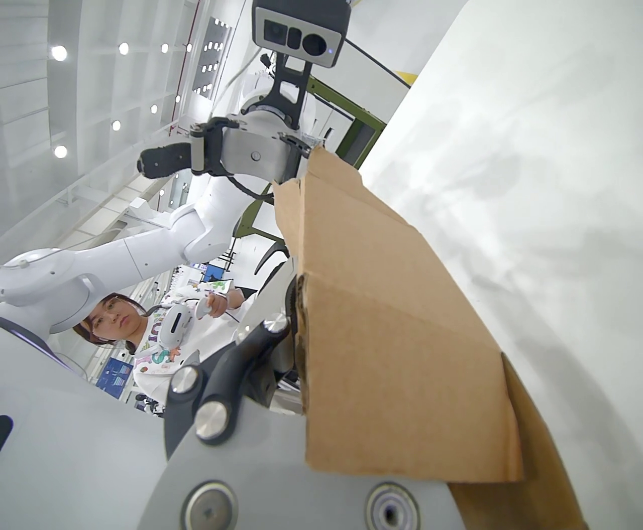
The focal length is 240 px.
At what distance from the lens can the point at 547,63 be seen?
0.22 metres

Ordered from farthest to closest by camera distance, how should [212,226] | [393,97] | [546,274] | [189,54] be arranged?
[189,54] > [393,97] > [212,226] > [546,274]

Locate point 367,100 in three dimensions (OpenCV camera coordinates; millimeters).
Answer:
(259, -783, 1243)

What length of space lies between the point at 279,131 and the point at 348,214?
14.7 centimetres

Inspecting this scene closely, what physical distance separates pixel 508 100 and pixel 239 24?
619.1cm

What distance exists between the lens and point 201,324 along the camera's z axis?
806 millimetres

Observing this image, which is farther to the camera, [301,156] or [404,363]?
[301,156]

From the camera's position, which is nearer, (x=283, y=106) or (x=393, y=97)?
(x=283, y=106)

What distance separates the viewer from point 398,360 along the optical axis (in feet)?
0.20

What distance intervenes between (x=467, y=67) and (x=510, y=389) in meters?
0.42

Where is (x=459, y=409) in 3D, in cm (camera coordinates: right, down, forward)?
(3.9, 4.5, 6.2)

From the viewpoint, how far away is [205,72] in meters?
5.04

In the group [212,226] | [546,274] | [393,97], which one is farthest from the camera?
[393,97]

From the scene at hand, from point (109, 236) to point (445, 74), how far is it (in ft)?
18.36

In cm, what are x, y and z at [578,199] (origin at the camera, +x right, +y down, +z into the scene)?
(20.4, -3.8, 17.2)

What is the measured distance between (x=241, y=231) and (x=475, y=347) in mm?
1027

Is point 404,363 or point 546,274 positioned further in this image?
point 546,274

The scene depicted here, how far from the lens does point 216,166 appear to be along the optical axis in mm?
203

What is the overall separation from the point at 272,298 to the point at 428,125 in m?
0.39

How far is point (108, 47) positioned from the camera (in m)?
3.39

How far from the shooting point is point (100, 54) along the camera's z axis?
10.915 feet

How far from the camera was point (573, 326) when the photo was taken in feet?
0.50

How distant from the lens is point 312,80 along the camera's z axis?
2.299 ft
